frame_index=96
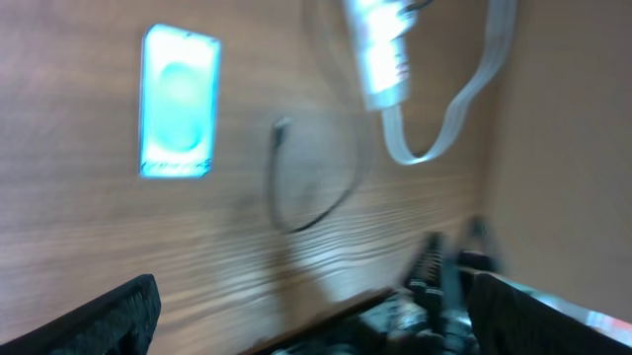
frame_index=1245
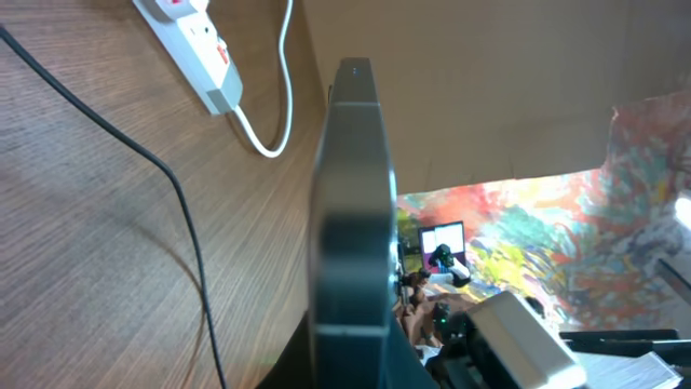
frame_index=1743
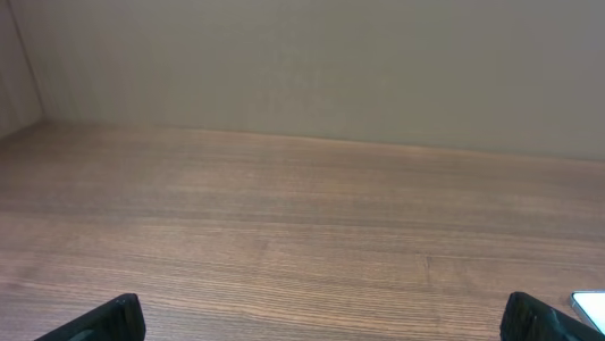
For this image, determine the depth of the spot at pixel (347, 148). 60.6 centimetres
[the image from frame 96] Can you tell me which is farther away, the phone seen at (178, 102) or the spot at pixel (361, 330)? The spot at pixel (361, 330)
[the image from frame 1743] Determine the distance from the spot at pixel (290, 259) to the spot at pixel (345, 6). 37.9 centimetres
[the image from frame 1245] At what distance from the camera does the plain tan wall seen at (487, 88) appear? 78.9 centimetres
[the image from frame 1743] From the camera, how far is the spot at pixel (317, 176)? 51.9 centimetres
